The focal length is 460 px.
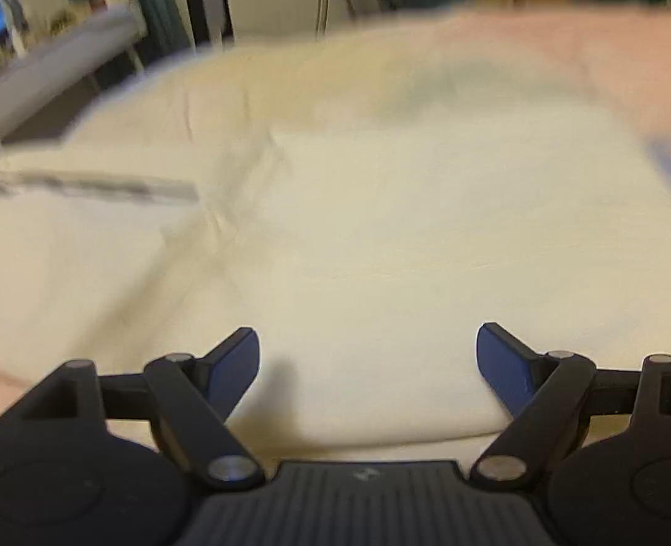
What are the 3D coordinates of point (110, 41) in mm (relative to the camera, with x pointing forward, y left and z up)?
(1422, 864, 835)

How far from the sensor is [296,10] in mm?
1545

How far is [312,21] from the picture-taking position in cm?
155.3

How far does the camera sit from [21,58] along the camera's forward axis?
1.221 metres

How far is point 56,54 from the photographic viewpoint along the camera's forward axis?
1204 mm

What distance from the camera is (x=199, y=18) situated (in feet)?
3.053

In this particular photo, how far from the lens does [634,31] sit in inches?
15.54

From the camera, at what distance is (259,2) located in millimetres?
1560

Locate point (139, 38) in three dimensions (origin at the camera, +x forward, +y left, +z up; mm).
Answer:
(1582, 819, 925)

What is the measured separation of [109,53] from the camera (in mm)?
1429

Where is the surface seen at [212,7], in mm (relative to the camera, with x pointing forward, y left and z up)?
(1009, 328, 665)

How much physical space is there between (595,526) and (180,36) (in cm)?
206.7

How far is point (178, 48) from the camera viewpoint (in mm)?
1714
